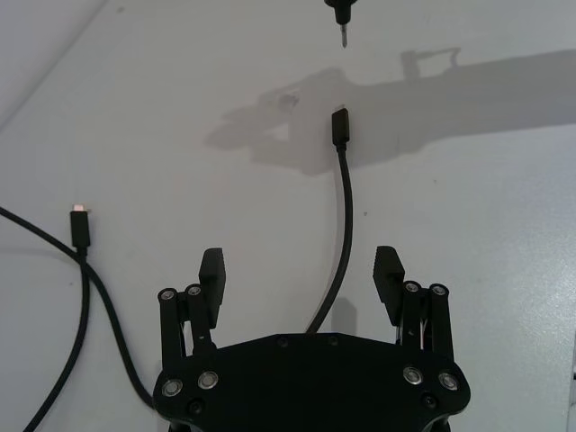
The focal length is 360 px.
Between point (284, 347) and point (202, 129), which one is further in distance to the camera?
point (202, 129)

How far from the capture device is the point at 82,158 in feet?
1.09

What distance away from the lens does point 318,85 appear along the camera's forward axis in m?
0.33

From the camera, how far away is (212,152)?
306mm

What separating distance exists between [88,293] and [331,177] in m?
0.20

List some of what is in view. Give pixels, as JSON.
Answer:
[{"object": "data cable", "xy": [348, 200]}]

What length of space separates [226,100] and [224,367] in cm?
28.4

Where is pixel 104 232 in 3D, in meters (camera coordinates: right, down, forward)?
(-0.150, 0.012, 0.289)

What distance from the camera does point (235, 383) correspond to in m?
0.10

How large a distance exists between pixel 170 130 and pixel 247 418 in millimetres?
291

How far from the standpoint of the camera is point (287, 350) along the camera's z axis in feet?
0.36

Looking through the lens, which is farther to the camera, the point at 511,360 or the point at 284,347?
the point at 511,360

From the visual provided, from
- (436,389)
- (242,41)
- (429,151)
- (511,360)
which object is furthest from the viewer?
(242,41)

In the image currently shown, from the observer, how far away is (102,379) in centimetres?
23.3

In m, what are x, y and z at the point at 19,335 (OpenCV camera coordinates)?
(-0.196, 0.086, 0.257)

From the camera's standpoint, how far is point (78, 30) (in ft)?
1.47

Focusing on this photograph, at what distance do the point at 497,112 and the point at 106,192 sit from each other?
33.0 centimetres

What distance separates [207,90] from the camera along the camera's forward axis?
350 millimetres
